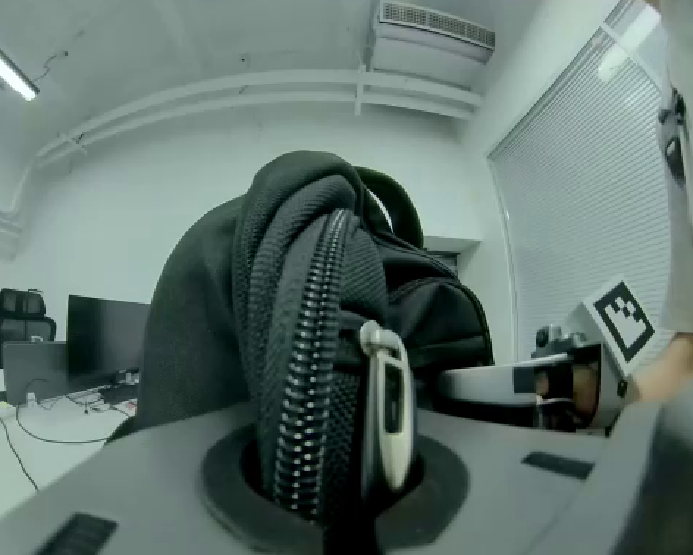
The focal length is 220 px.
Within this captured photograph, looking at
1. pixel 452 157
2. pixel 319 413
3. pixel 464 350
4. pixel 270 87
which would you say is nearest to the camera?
pixel 319 413

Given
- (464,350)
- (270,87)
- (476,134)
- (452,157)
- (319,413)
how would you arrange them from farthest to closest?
(452,157) → (476,134) → (270,87) → (464,350) → (319,413)

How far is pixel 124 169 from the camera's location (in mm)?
1417

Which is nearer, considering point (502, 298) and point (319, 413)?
point (319, 413)

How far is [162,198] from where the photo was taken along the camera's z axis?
55.50 inches

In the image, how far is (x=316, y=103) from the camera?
5.543ft

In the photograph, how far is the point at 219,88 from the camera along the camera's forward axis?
3.837ft

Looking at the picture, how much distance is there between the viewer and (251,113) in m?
1.616

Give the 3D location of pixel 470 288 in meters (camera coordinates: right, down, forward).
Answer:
(1.017, 0.086, 1.727)

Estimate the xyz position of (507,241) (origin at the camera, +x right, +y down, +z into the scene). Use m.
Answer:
(1.110, -0.247, 1.378)

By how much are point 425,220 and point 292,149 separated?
115.3cm

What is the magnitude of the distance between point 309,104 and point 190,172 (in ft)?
3.919

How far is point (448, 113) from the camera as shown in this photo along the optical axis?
151.2cm

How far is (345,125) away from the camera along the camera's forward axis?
1667mm

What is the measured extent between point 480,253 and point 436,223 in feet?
1.407

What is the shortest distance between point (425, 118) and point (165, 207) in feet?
7.839

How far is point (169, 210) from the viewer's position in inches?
55.11

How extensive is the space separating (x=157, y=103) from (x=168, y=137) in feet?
1.505

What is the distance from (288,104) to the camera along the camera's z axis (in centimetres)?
166.4

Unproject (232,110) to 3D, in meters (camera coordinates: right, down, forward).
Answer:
(-1.006, -1.564, 1.609)

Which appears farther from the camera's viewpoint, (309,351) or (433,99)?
(433,99)

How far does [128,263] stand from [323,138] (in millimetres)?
1899

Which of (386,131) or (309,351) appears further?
(386,131)
